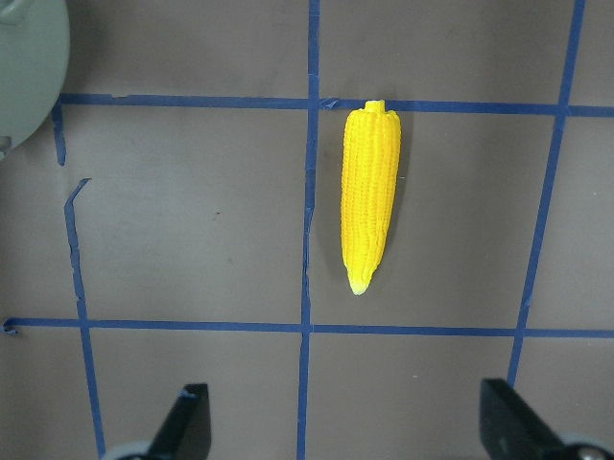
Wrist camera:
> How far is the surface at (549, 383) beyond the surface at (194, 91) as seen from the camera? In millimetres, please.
95 mm
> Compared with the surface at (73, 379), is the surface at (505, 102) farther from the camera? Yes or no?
No
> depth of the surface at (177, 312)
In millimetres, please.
486 mm
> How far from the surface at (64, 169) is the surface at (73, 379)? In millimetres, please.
246 mm
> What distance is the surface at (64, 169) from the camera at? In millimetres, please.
439 mm
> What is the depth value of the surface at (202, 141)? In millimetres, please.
431 mm
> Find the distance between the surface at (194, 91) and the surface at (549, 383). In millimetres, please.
501 mm
